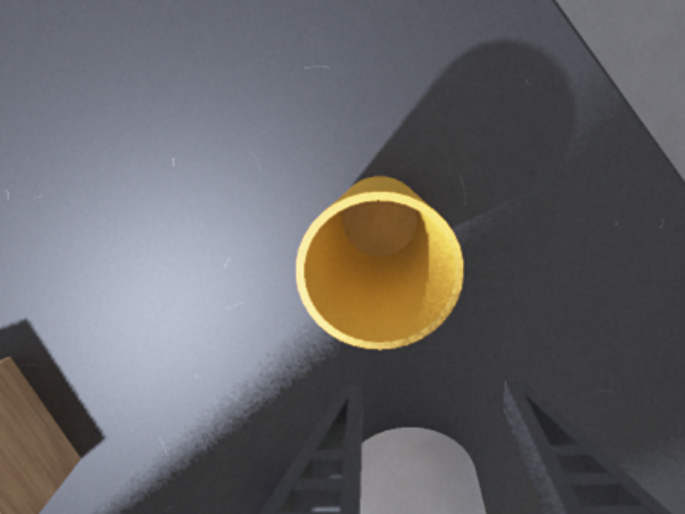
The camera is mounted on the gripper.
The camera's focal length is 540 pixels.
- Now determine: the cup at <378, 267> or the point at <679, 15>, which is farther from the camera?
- the point at <679, 15>
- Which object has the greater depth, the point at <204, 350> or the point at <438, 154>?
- the point at <204, 350>
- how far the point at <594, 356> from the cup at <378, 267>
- approx. 0.144 m
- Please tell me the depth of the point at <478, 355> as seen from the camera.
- approx. 0.315 m
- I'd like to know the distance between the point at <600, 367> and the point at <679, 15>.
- approx. 0.979 m
